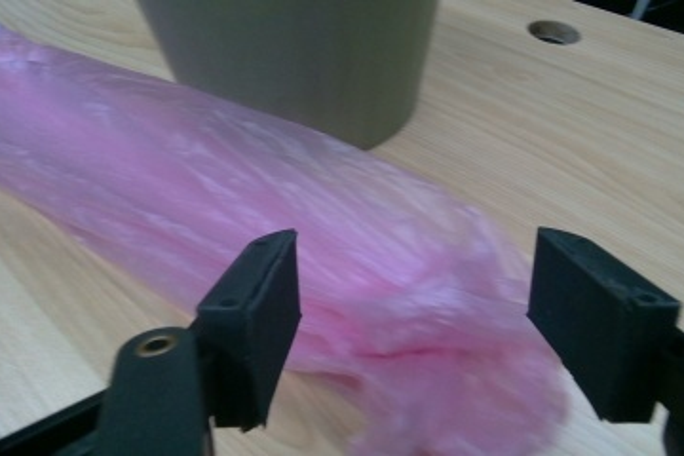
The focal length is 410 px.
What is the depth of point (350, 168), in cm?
23.9
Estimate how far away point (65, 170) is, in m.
0.23
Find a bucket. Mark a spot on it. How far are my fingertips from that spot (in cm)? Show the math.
Where the fingertips would meet: pixel (413, 252), depth ≈ 11.2 cm
Bucket: pixel (293, 57), depth ≈ 21.4 cm
Forward = object depth - fingertip depth = 21.4 - 11.2 = 10.2 cm
Right of the fingertips ≈ -5.4 cm
Down from the fingertips ≈ -9.5 cm
Distance = √(forward² + right² + down²) = √(10.2² + (-5.4)² + (-9.5)²) = 14.9 cm
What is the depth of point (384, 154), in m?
0.27
